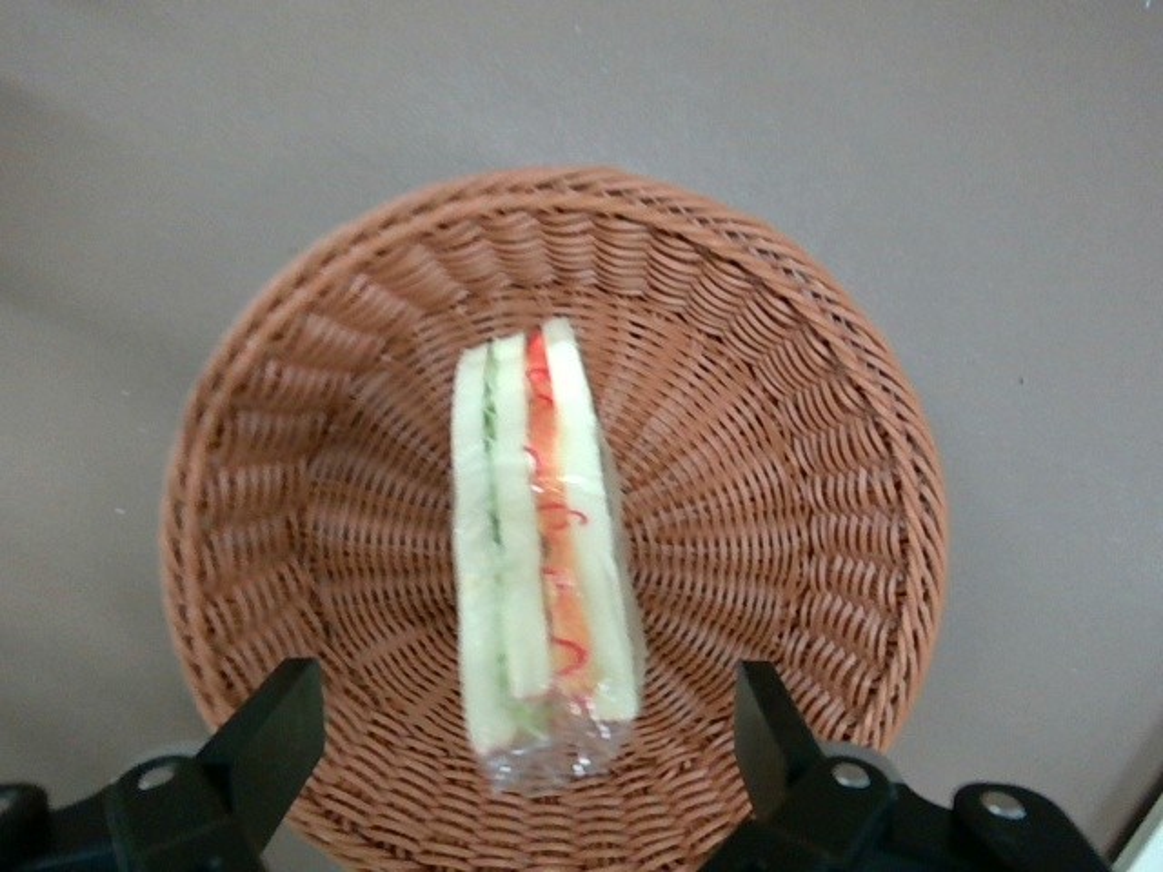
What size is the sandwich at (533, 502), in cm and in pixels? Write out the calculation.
True size ≈ 15.5 cm
Opposite edges: (515, 335), (565, 781)
Size in the image = √((565 - 515)² + (781 - 335)²) = 449 px
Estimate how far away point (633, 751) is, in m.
0.32
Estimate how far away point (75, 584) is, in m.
0.32
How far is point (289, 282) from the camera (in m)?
0.24
